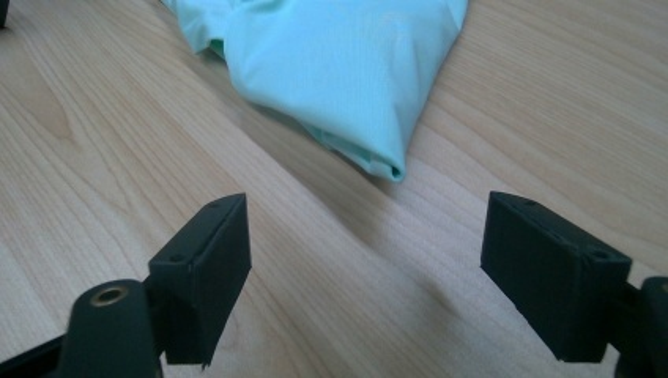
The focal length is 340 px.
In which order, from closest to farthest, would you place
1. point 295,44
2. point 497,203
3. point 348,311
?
1. point 497,203
2. point 348,311
3. point 295,44

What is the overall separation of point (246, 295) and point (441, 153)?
9.6 centimetres

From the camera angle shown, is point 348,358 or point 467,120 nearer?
point 348,358

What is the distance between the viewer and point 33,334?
110 mm

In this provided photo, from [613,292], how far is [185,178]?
0.453 feet

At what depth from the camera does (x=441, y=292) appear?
11.7 centimetres

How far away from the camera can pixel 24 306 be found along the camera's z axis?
0.12 meters

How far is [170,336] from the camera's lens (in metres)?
0.07

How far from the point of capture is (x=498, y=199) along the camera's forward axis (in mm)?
88

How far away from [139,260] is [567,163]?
6.82 inches

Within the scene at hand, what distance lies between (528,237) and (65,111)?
19.3 cm

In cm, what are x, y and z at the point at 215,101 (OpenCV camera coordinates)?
(-5.6, -4.1, 16.1)

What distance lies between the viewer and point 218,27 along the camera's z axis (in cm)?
15.4

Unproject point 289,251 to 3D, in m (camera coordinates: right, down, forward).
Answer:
(-0.016, 0.023, 0.124)

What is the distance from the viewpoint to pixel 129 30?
18.8cm

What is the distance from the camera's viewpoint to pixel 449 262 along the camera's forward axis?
122 mm

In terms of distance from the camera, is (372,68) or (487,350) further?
(372,68)

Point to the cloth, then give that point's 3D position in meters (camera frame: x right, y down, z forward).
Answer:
(331, 71), at (-0.001, -0.045, 0.132)
